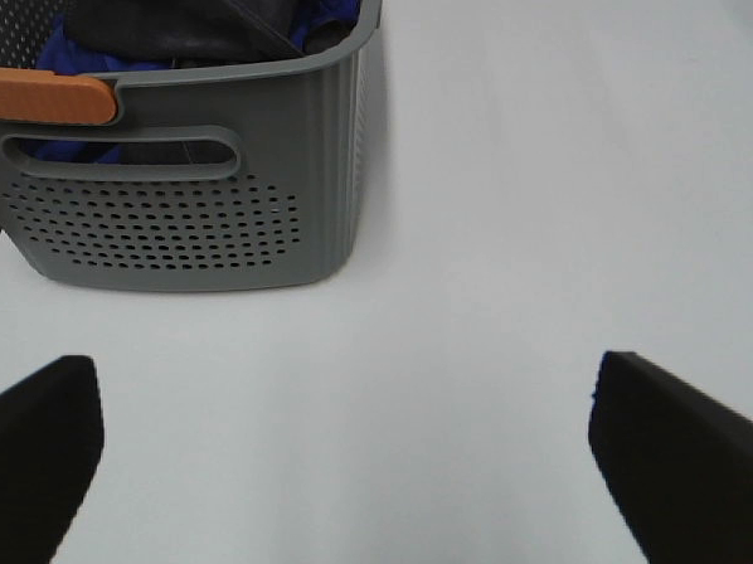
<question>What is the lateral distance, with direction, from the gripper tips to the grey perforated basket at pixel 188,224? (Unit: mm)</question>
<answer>Close to 91 mm to the left.</answer>
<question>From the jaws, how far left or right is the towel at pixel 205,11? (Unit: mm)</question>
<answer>93 mm to the left.</answer>
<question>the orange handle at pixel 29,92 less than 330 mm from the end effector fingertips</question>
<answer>Yes.</answer>
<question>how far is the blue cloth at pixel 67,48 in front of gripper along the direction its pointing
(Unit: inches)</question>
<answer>About 15.2 in along the axis.</answer>
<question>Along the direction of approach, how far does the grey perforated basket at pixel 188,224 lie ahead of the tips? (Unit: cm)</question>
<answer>24.7 cm or so.</answer>
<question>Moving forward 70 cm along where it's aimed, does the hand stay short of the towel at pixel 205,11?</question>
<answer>No.</answer>
